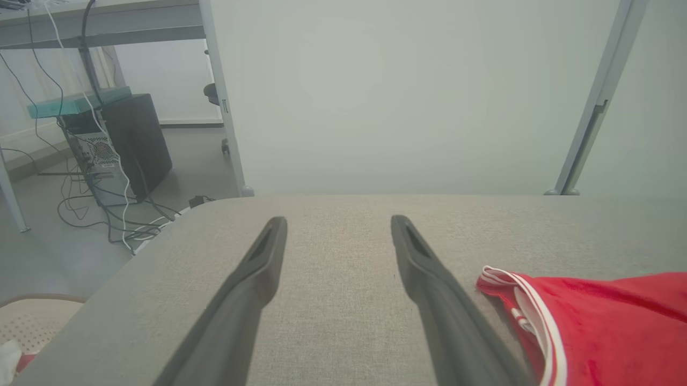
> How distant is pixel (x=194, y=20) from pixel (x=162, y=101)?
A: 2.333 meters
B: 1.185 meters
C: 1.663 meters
A
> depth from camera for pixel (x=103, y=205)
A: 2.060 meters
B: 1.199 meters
B
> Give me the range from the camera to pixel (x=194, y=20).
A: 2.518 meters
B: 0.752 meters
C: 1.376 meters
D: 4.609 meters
B
